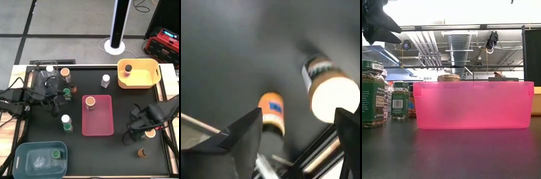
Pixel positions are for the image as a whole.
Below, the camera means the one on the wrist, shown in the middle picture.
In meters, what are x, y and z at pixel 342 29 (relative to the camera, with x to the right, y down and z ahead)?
(0.118, -0.099, 0.253)

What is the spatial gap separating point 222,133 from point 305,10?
237mm

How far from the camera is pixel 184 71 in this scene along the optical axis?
12.23 inches

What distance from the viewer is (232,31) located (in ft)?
0.889

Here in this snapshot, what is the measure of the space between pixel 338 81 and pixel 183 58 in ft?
0.862

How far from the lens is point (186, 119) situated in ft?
1.183

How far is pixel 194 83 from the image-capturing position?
1.050 feet

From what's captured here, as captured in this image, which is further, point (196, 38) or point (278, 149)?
point (196, 38)

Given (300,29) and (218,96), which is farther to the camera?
(218,96)

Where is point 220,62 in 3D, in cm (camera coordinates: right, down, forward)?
(-8.8, -4.8, 29.7)

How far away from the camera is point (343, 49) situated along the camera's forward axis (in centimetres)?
26.8

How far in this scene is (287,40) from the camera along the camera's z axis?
270 mm

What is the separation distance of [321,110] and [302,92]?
116 mm

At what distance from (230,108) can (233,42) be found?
0.135 m

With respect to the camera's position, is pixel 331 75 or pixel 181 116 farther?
pixel 181 116

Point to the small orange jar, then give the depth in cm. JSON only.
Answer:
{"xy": [269, 114], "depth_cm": 24.9}

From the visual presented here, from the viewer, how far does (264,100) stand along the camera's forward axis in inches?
11.47

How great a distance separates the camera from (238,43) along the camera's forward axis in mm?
279
